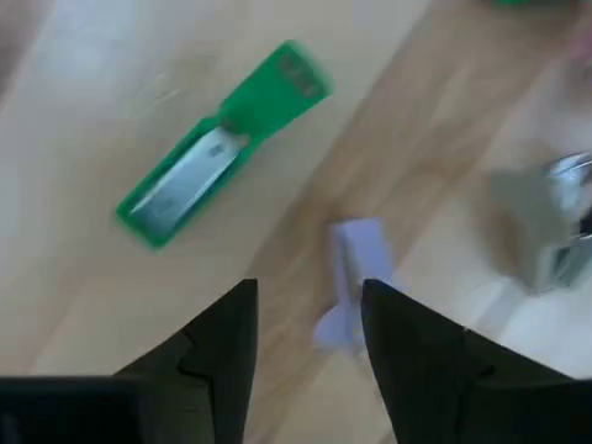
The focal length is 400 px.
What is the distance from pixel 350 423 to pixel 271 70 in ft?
0.458

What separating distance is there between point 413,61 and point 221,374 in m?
0.111

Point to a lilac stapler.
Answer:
(354,278)

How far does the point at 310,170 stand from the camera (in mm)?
131

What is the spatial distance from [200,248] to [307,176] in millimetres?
42

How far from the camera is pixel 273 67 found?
0.100 m

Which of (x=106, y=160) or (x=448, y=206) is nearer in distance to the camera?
(x=106, y=160)

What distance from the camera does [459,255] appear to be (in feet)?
0.497

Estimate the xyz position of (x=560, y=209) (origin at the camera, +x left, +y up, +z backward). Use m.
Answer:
(-0.079, 0.004, -0.122)

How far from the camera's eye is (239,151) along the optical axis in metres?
0.113

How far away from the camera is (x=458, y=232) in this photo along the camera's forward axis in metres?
0.148

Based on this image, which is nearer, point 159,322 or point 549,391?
point 549,391

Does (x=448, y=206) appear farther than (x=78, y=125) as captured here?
Yes

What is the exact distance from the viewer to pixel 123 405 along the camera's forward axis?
1.36 inches

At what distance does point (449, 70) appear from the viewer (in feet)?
0.429

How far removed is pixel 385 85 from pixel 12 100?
4.32 inches

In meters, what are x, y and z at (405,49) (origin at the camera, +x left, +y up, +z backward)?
(-0.034, 0.054, -0.126)

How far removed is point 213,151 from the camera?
109mm
